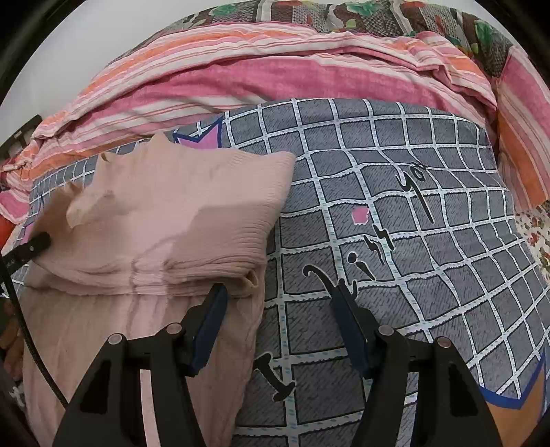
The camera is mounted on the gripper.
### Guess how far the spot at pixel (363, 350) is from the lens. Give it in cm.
6.7 cm

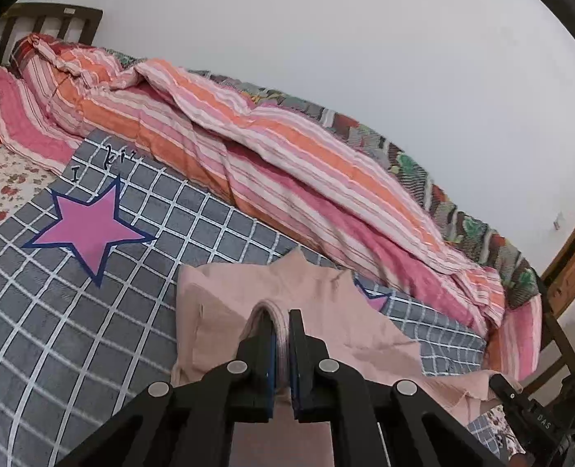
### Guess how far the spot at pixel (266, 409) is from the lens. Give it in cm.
5.9 cm

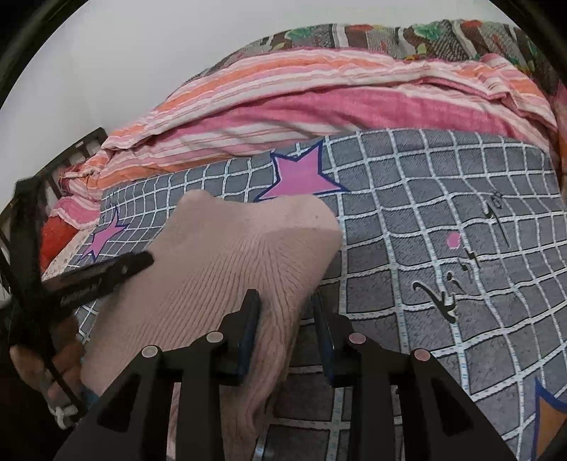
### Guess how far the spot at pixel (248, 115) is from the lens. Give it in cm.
29.6 cm

